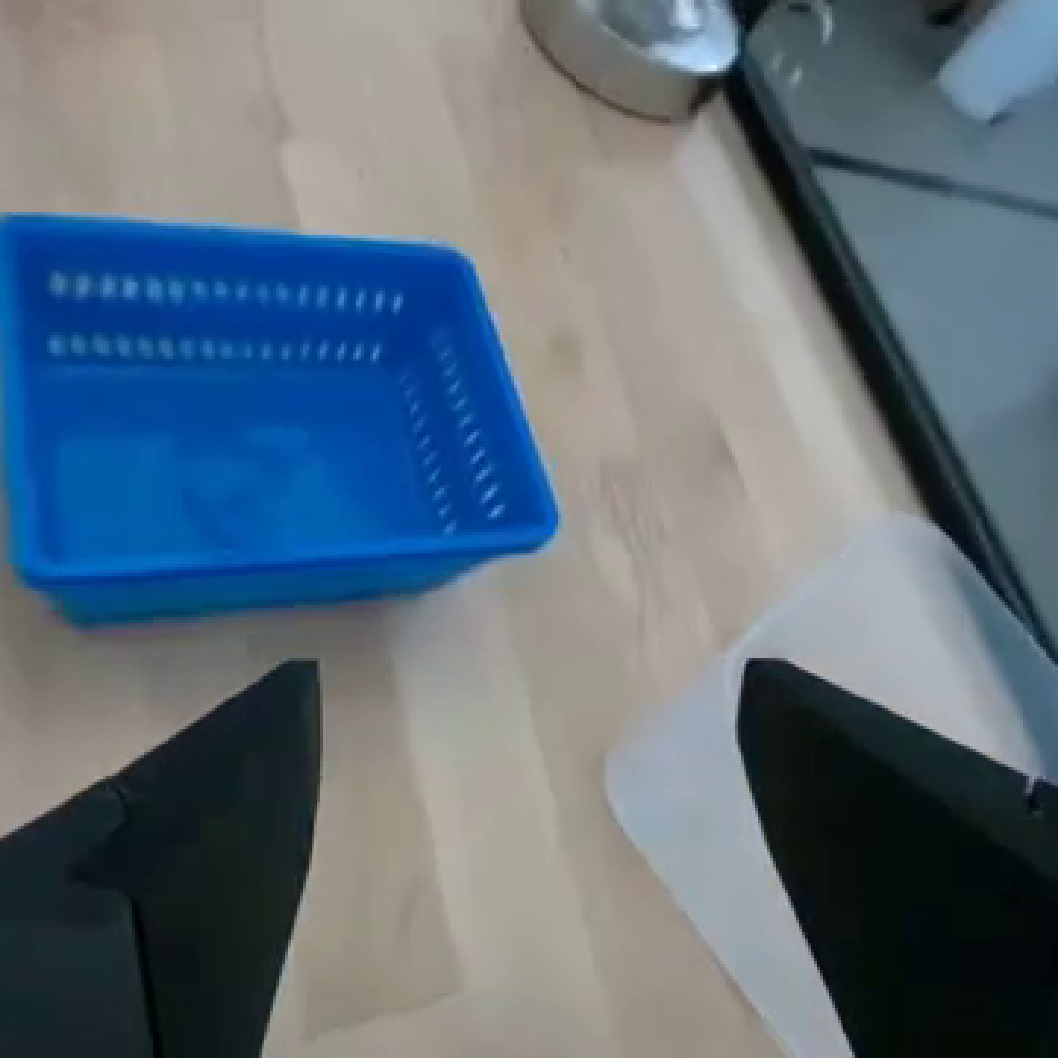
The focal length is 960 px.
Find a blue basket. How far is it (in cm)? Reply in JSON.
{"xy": [268, 439], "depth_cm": 32.6}
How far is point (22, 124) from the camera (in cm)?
35.3
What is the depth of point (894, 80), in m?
2.58
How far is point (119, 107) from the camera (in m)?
0.38
